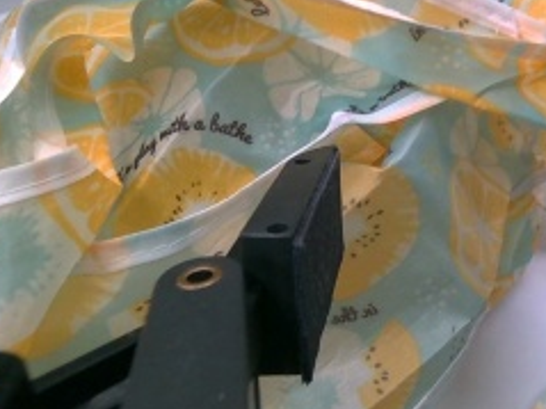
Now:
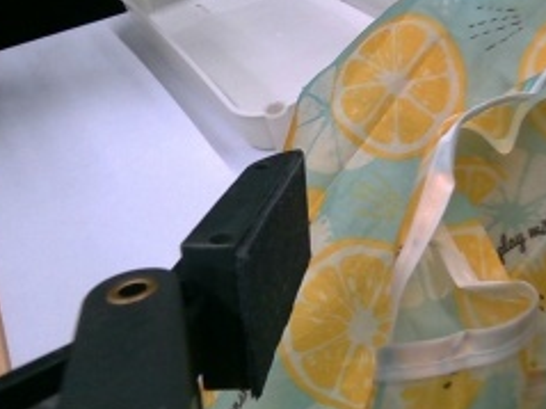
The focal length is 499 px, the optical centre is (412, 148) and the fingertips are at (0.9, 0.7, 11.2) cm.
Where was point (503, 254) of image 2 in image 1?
[138, 160]
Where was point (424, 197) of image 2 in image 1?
out of view
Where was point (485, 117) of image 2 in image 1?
[107, 25]
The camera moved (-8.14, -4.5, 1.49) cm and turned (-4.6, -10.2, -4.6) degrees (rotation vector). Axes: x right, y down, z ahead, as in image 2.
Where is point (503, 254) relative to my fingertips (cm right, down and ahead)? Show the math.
Same point in image 1: (138, 160)
Lens distortion: small
With the camera's turn undone = (138, 160) rotated by (4.6, 10.2, 4.6) degrees = (245, 103)
Shift in x = 245 − 503 = -258 px
Pixels from centre = 245 − 412 = -167 px
Depth = (focal length × move right − pixels from centre × move ahead) ÷ shift = (499 × (-8.14) − (-167) × 1.49) ÷ (-258) = (-4061.86 − (-248.83)) ÷ (-258) = -3813.03 ÷ (-258) = 14.8 cm
Right of the camera = (x − centre x) × depth ÷ focal length = (503 − 412) × 14.8 ÷ 499 = 2.7 cm
Down from the camera = (y − centre y) × depth ÷ focal length = (254 − 148) × 14.8 ÷ 499 = 3.1 cm
Offset = (right, down, depth) − fingertips = (2.7, 3.1, 14.8) − (0.9, 0.7, 11.2) = (1.8, 2.4, 3.6) cm
Between the fingers? no
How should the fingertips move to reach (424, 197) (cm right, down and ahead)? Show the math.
Same point in image 1: out of view, so can't triangulate
Estimated depth ≈ 12.6 cm
Right of the camera = (x − centre x) × depth ÷ focal length = (424 − 412) × 12.6 ÷ 499 = 0.3 cm
Down from the camera = (y − centre y) × depth ÷ focal length = (197 − 148) × 12.6 ÷ 499 = 1.2 cm
Offset = (right, down, depth) − fingertips = (0.3, 1.2, 12.6) − (0.9, 0.7, 11.2) = (-0.6, 0.5, 1.4) cm
Between the fingers? maybe
